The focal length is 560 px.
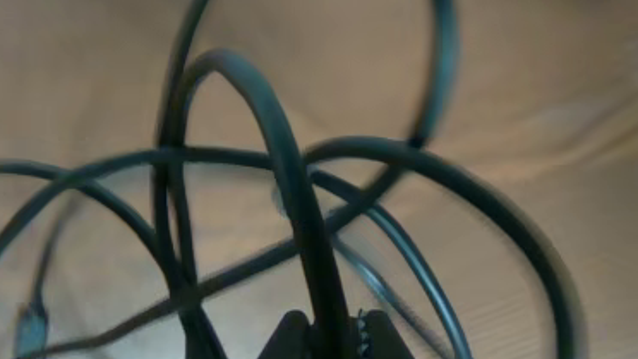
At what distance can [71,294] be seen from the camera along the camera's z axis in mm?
297

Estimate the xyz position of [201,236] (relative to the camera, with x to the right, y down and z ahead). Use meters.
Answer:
(-0.065, 0.031, 0.317)

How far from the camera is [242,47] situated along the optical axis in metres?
0.327

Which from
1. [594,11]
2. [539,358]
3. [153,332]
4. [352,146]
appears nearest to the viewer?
[153,332]

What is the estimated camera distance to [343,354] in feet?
0.281

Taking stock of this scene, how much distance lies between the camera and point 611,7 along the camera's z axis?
1.326 feet

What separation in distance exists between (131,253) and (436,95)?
20.9 centimetres

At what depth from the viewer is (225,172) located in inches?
12.66

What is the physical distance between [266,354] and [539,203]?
1.118 ft

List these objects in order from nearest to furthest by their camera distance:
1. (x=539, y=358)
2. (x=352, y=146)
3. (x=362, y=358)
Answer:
(x=362, y=358) → (x=352, y=146) → (x=539, y=358)

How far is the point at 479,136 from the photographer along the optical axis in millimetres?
368

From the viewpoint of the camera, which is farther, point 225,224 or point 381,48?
point 381,48

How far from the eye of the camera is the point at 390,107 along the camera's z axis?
351mm

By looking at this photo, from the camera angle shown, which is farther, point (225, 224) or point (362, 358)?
point (225, 224)

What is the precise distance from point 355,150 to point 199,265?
11.4cm

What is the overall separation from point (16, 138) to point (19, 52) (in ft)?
0.149

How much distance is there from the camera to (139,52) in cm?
31.0

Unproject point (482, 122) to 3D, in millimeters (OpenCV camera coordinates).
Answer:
(110, -38, 370)

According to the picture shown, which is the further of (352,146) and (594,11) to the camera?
(594,11)

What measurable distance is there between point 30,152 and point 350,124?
17.8 cm

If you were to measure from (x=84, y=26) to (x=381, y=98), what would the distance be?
0.177m

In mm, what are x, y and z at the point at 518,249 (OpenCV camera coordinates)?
(134, 47, 373)

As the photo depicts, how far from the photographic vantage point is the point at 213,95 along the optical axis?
0.321 m
